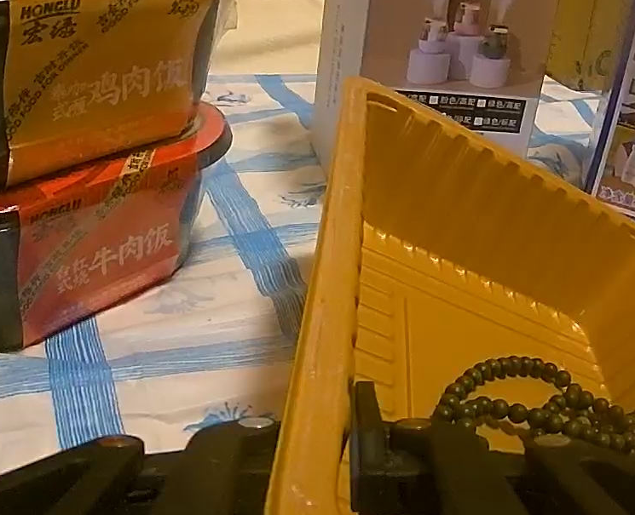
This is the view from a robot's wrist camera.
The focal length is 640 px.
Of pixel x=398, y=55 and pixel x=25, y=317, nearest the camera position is pixel x=25, y=317.
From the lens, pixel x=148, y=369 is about 28.9 cm away.
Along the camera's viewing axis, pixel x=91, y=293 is 30.9 cm out.
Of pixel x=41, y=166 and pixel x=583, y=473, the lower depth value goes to pixel x=583, y=473.
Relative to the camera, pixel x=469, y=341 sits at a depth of 29.2 cm.
